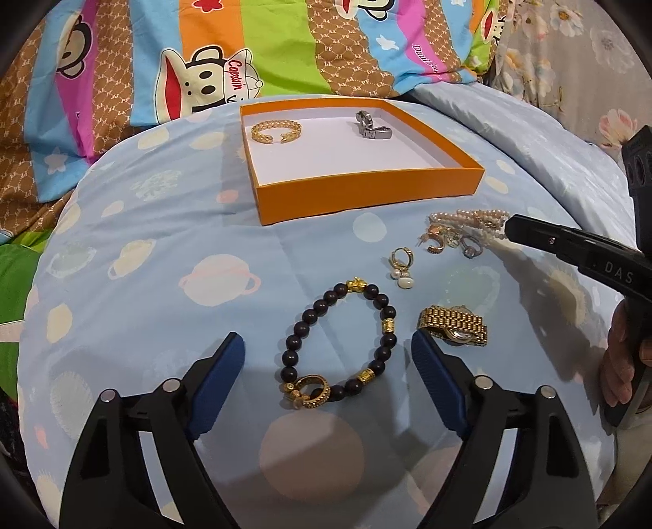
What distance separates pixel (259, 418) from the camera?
around 0.097 meters
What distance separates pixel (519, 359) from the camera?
around 0.115 meters
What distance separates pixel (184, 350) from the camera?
around 0.112 meters
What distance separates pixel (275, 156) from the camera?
around 0.228 meters
